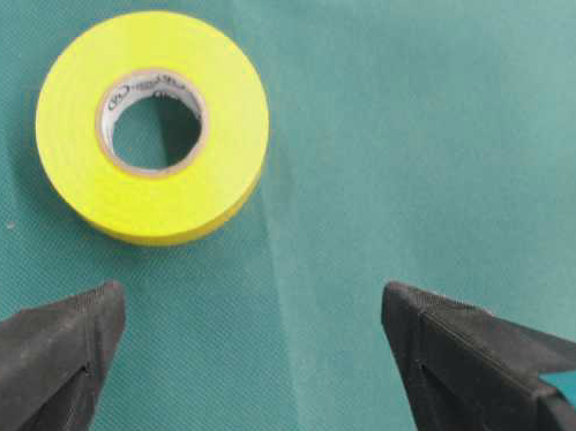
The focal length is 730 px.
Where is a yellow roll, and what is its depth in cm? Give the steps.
Position in the image: (135, 57)
Edges: (36, 128), (267, 128)
Size in the image = 267 − 36 = 231 px
Actual size ≈ 7.3 cm
Distance = focal length × actual size ÷ size in the image = 730 × 7.3 ÷ 231 = 23.1 cm
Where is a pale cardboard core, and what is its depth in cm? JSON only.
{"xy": [146, 83], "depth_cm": 24.3}
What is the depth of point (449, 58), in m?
0.257
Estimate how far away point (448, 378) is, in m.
0.123
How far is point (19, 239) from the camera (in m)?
0.247
